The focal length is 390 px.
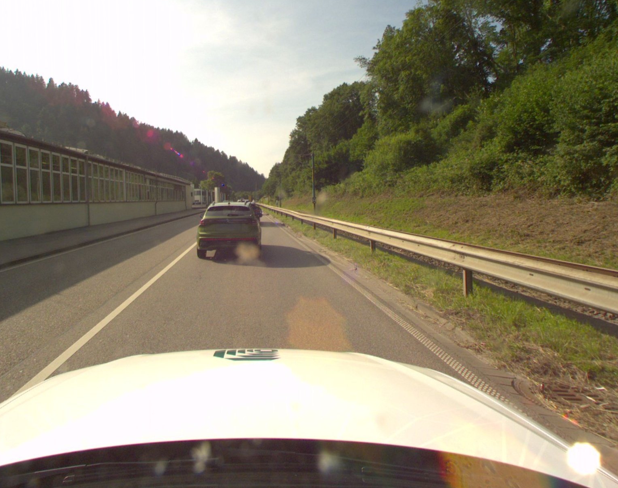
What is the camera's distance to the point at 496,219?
20.4 m

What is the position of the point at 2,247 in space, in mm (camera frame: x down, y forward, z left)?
(195, 11220, 9846)

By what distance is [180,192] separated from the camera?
52.1m

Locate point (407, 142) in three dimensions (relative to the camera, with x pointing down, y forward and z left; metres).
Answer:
(-10.16, 40.96, -9.49)

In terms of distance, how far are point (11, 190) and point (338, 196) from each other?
50.9 m

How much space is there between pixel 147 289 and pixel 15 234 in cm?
1117

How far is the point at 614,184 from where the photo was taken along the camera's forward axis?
18.2m

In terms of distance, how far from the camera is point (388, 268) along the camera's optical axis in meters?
8.14

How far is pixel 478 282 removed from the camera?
6953mm

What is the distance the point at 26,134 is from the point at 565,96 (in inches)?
948

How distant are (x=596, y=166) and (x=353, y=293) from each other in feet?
61.3

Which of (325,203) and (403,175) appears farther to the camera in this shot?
(325,203)

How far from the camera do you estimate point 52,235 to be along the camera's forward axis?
604 inches

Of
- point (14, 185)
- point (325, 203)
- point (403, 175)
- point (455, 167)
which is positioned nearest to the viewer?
point (14, 185)

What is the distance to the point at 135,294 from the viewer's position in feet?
20.5

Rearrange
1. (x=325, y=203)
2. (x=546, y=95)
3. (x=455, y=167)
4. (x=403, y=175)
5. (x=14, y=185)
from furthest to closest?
(x=325, y=203)
(x=403, y=175)
(x=455, y=167)
(x=546, y=95)
(x=14, y=185)

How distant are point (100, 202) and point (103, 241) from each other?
9590mm

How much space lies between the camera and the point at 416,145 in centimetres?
4117

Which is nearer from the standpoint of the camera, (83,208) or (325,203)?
(83,208)

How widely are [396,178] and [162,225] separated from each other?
2333 centimetres

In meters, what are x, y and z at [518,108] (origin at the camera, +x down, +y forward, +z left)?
(-7.54, 23.54, -11.28)

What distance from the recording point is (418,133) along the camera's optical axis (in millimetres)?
44573

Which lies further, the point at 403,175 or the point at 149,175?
the point at 403,175
